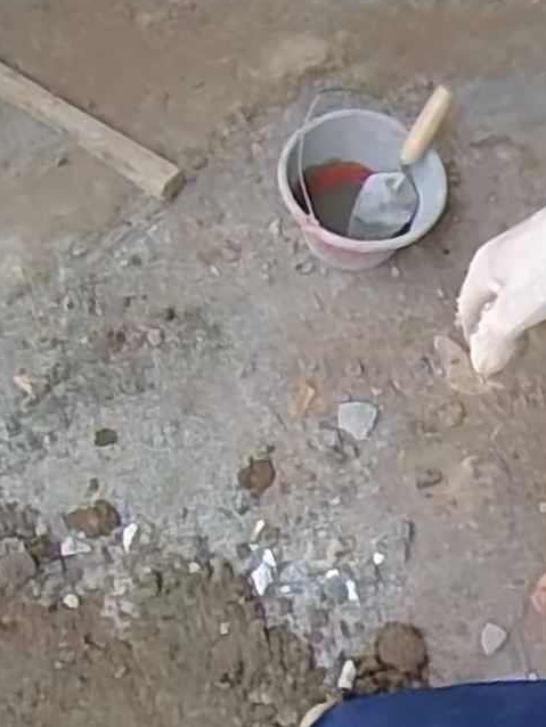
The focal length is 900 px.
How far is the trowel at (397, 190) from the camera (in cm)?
138.3
